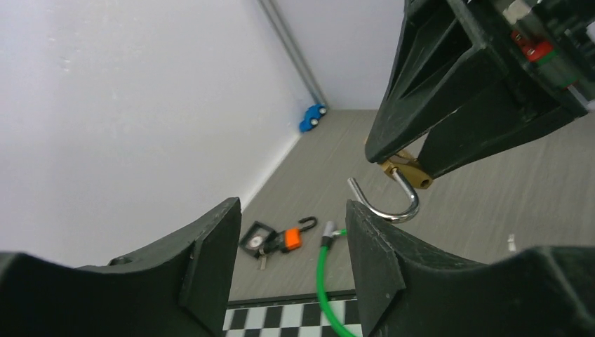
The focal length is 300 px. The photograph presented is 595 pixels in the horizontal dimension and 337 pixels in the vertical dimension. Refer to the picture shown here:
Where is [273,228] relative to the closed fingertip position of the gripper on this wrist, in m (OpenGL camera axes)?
(-0.049, -0.112, -0.520)

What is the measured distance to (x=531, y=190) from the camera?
17.78 inches

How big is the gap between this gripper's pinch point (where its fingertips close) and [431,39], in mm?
111

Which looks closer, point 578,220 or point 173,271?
point 173,271

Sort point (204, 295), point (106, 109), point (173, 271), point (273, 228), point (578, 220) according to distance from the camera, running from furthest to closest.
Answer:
point (273, 228)
point (106, 109)
point (578, 220)
point (204, 295)
point (173, 271)

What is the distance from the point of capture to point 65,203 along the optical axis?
1.777ft

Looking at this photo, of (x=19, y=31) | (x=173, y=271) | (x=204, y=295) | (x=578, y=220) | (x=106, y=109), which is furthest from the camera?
(x=106, y=109)

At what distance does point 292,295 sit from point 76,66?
0.547 meters

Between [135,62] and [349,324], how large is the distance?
60.3cm

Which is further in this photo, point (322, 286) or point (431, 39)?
point (322, 286)

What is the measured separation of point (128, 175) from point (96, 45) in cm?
24.6

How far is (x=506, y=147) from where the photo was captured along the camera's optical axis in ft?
0.535

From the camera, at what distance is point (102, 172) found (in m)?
0.575

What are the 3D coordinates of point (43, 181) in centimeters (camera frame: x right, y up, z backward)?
(-43.7, -2.1, -51.7)

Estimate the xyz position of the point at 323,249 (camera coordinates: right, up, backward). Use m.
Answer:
(0.046, -0.142, -0.535)

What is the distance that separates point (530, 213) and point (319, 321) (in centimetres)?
34.5

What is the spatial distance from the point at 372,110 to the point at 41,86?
68.7 cm

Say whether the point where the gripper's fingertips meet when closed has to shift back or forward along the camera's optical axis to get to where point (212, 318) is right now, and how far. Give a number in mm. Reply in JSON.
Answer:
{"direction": "back", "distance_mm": 49}

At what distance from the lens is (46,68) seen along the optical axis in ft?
1.640

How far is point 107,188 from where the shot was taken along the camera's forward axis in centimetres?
58.4

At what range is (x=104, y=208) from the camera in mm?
585

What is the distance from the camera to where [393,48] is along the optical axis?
0.668m

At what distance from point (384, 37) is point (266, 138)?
0.383 metres

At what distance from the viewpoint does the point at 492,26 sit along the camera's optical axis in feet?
0.425

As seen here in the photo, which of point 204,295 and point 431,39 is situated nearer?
point 204,295

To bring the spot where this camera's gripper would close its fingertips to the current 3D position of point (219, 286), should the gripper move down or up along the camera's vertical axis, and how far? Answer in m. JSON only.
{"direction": "down", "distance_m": 0.023}

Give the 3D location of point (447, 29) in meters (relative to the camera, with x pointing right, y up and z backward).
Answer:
(0.073, 0.068, -0.147)
